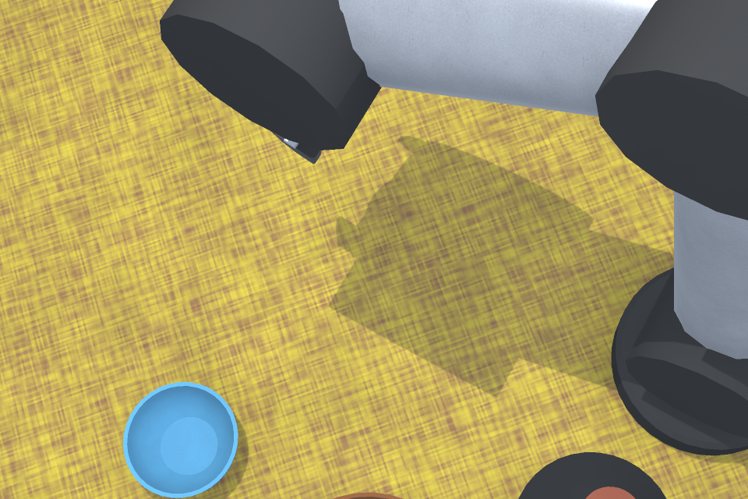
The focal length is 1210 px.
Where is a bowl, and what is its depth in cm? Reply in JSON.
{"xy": [180, 440], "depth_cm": 91.3}
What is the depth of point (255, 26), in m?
0.53
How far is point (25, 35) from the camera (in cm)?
103.7
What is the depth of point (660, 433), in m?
0.87
